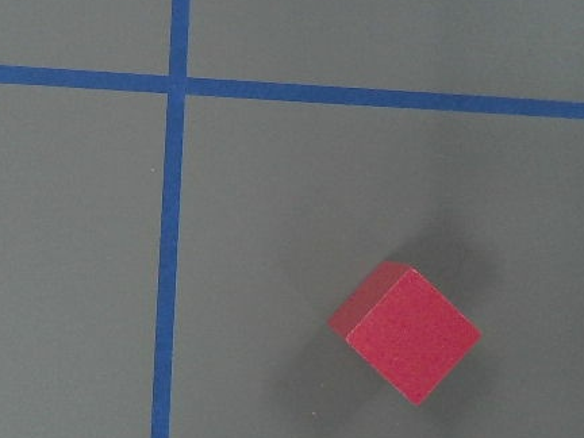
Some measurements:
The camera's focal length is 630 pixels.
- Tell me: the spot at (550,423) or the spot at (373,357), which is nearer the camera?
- the spot at (373,357)
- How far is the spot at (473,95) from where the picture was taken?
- roughly 14.7 inches
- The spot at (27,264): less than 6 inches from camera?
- nope
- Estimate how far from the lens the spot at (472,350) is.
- roughly 14.7 inches
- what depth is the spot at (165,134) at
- roughly 13.7 inches
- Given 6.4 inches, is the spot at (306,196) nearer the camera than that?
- nope
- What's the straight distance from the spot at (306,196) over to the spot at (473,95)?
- roughly 4.5 inches
